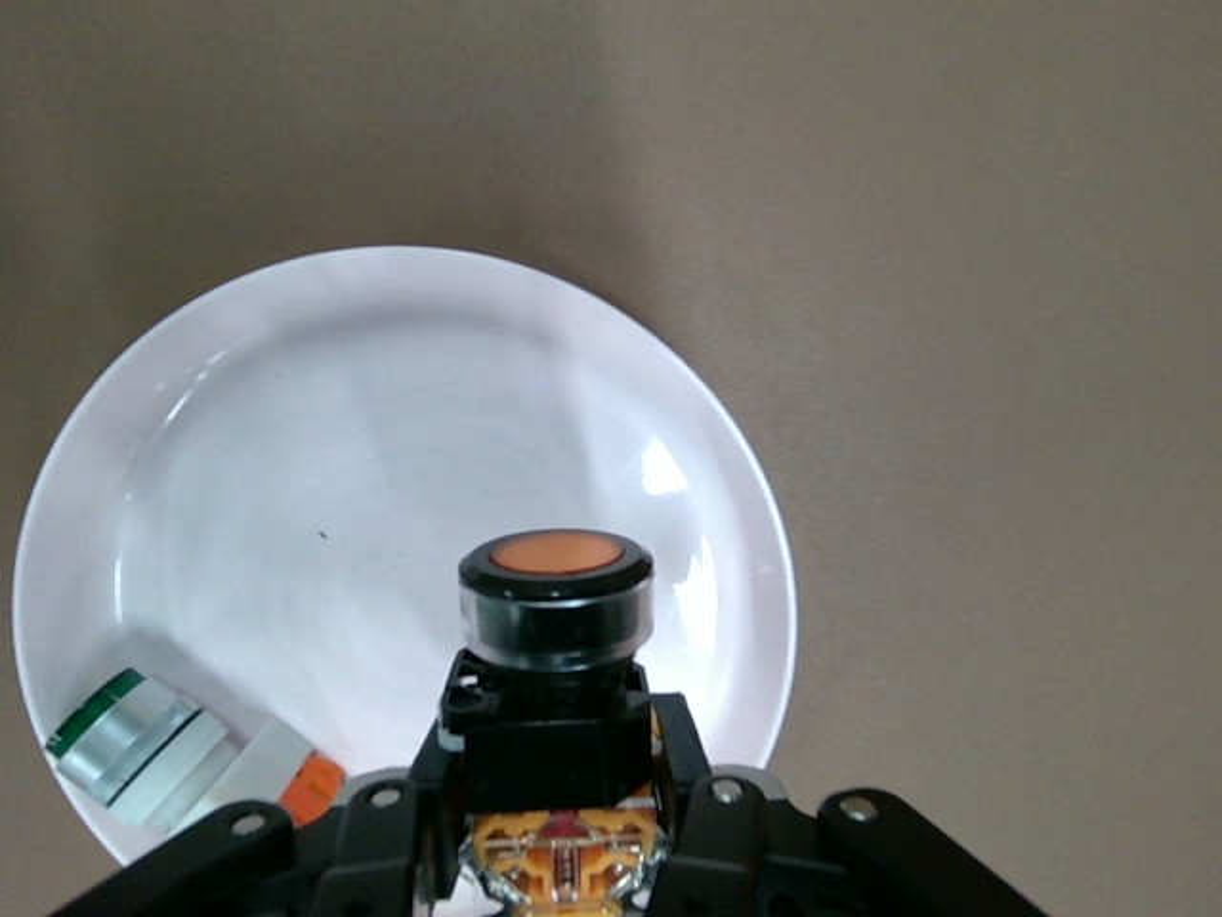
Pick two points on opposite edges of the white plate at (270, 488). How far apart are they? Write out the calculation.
Physical span: about 17.2 cm
Edges: (27, 517), (772, 503)
Span in the image = sqrt((772 - 27)^2 + (517 - 503)^2) = 745 px
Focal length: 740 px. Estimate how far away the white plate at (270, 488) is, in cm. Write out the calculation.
Distance = focal length * physical span / span in the image = 740 * 17.2 / 745 = 17.1 cm
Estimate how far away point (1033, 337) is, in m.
0.192
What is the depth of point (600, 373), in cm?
18.0
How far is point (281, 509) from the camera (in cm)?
18.5
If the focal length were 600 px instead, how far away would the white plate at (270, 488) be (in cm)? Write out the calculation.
Distance = focal length * physical span / span in the image = 600 * 17.2 / 745 = 13.9 cm
